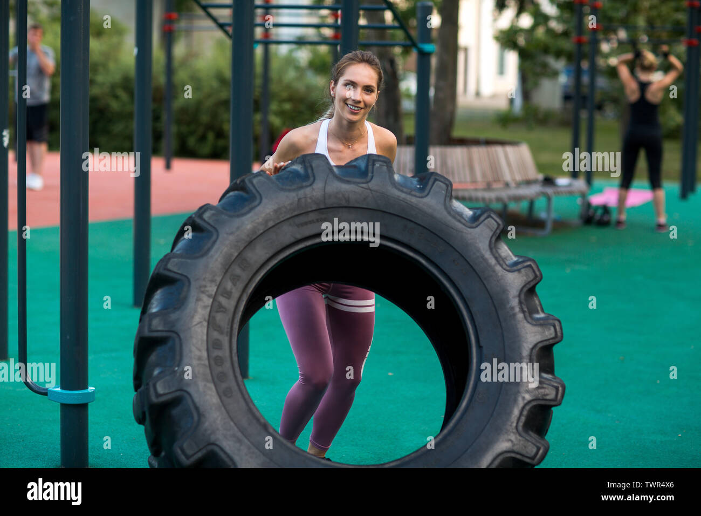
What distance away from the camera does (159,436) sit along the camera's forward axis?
268 centimetres

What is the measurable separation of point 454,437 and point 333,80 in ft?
4.97

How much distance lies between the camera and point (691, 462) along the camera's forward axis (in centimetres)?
379

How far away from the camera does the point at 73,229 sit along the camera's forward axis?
343cm

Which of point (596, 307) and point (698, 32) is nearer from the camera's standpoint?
point (596, 307)

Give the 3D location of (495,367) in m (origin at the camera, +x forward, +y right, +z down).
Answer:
(2.79, 0.44, 0.34)

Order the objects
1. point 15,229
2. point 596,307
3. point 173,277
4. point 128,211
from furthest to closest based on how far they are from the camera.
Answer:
point 128,211 > point 15,229 > point 596,307 > point 173,277

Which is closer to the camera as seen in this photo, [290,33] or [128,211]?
[128,211]

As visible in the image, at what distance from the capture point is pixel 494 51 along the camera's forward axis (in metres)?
47.7

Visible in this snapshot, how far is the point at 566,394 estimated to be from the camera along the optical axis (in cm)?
479

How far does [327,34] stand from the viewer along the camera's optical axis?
24.4 meters

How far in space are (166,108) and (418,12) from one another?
31.8 ft

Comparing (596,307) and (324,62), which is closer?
(596,307)

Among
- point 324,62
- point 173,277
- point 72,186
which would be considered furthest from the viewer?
point 324,62

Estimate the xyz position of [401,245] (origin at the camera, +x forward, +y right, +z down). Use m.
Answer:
(2.96, 0.17, -0.04)

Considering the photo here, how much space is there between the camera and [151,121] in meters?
6.40

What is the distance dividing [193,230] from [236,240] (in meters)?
0.17

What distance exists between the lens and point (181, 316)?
2.68 metres

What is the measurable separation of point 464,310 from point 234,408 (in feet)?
2.58

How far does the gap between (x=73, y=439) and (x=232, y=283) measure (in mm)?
1198

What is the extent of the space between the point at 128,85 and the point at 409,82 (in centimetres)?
2181

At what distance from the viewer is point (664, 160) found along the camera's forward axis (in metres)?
21.1

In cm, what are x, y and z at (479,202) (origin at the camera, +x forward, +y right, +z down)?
(1020, 144, -62)
